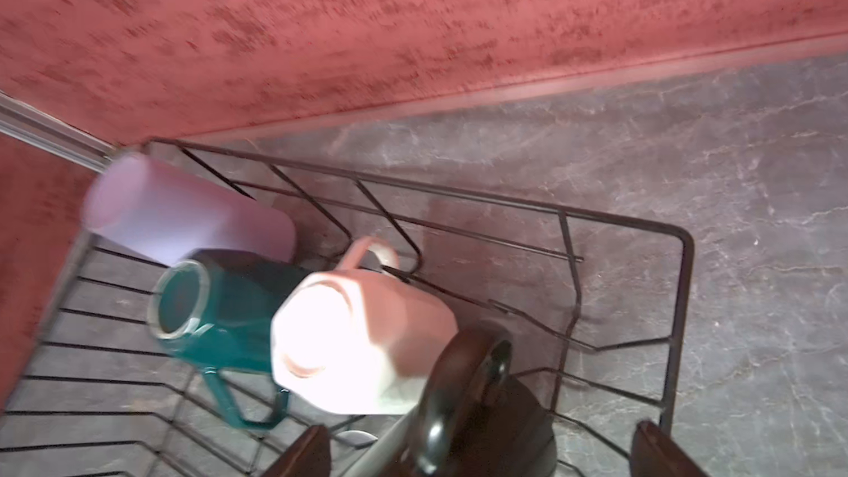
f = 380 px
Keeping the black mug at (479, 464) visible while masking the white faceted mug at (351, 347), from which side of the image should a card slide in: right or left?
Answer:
left
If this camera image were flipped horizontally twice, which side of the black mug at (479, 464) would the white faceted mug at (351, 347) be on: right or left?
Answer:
left
